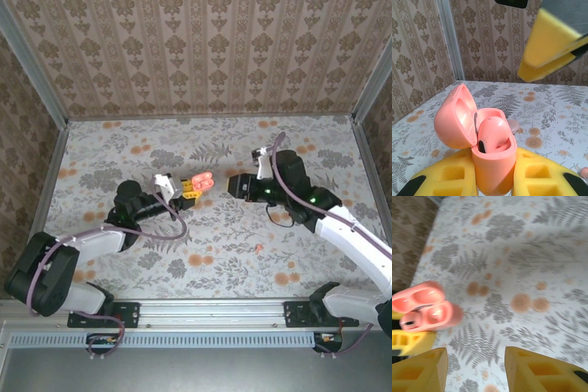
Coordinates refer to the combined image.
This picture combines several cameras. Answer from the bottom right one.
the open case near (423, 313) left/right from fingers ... left 0.047m
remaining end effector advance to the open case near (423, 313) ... 0.058m
